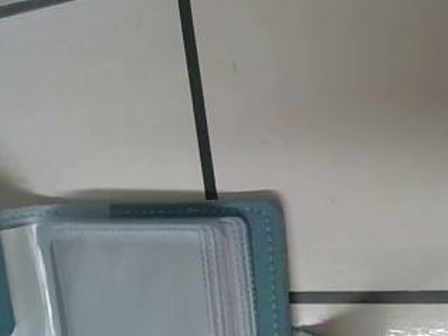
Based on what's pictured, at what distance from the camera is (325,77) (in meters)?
0.153

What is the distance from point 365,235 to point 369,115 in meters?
0.034

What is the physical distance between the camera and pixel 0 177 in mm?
204

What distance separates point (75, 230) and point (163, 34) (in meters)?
0.067

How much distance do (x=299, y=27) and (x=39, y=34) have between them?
0.285 feet

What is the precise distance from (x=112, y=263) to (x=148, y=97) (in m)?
0.052

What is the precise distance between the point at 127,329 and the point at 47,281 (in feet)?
0.112

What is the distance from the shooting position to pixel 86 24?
180 millimetres

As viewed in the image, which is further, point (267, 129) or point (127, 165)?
point (127, 165)

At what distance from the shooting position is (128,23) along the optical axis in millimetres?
174

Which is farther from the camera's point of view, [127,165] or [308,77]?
[127,165]

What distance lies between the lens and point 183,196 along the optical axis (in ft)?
0.581

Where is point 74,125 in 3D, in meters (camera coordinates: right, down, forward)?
(-0.048, -0.014, 0.188)

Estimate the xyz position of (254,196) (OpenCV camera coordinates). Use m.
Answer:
(0.009, 0.009, 0.168)

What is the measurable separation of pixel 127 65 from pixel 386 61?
7.9 centimetres

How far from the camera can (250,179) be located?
0.549ft

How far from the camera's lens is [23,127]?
196 mm

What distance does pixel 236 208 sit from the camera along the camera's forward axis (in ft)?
0.550

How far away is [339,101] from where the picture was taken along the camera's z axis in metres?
0.153

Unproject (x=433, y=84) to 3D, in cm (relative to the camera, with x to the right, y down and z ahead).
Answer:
(5.5, -2.2, 14.2)

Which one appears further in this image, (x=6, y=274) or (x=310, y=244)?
(x=6, y=274)
